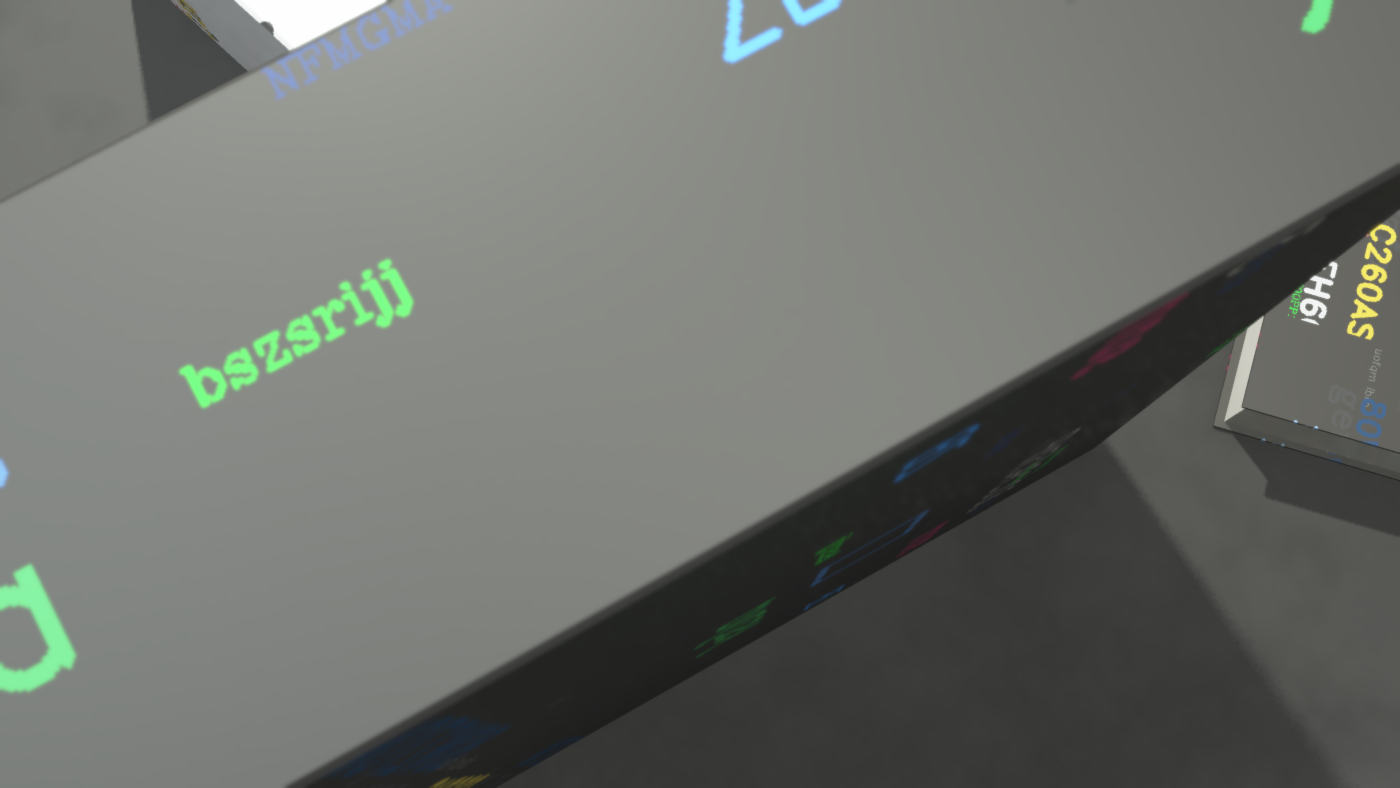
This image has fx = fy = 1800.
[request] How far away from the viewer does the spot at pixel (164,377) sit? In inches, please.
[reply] 6.5 in
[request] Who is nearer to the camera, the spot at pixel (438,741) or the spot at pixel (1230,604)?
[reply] The spot at pixel (438,741)
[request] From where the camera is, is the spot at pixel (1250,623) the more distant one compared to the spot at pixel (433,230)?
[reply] Yes
